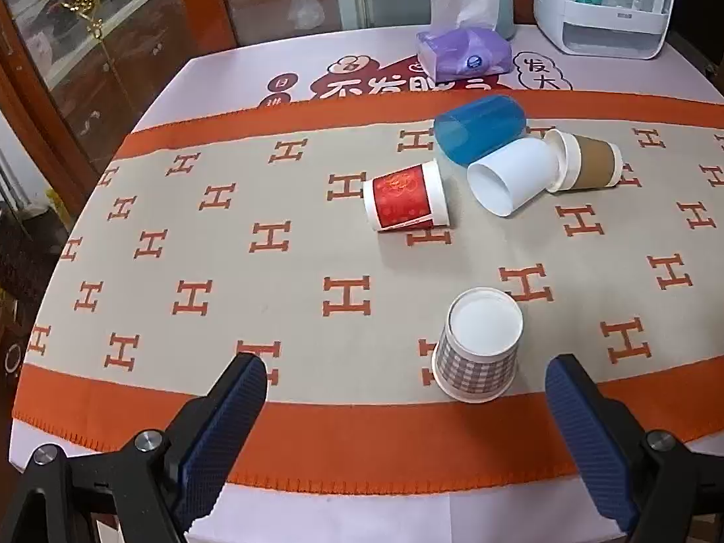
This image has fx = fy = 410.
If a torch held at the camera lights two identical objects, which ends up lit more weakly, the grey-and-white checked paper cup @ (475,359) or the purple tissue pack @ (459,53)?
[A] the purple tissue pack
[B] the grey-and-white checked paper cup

A

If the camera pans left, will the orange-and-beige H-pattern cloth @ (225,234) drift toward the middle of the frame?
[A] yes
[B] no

A

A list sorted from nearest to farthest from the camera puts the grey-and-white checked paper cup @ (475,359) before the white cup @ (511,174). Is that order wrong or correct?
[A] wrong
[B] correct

B

